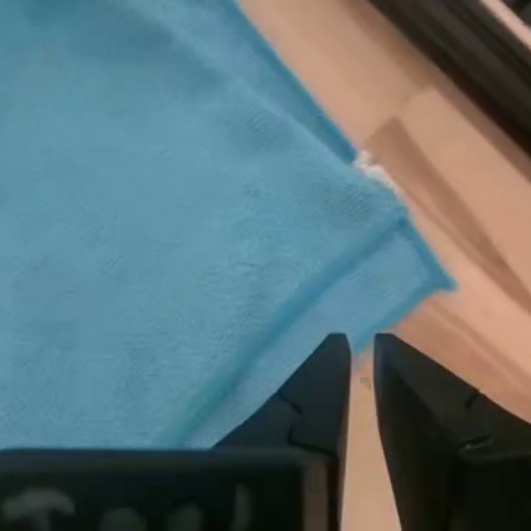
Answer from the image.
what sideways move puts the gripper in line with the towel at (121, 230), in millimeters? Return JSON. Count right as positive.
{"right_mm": -79}

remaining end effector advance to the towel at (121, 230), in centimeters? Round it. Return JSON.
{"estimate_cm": 7}

